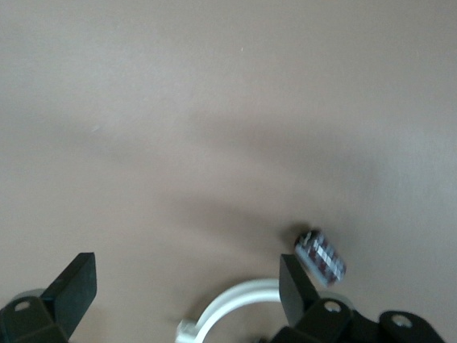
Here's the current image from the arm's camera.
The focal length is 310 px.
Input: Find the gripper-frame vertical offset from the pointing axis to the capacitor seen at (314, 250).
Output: down: 0.044 m
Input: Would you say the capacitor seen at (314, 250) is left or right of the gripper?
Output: right
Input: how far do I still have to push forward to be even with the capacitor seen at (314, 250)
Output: 0.133 m
